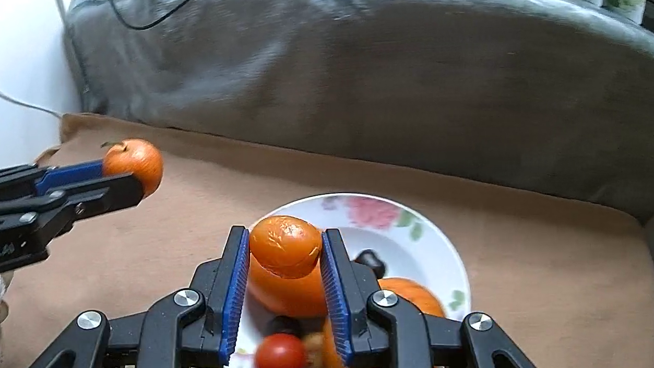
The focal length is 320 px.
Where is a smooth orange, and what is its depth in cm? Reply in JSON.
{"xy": [285, 244], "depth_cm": 11.2}
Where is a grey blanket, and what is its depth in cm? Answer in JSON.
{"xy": [532, 88], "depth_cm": 19.0}
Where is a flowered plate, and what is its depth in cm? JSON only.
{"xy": [413, 249], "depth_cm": 22.3}
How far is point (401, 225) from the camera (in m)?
0.237
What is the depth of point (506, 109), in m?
0.212
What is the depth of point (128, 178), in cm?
15.4
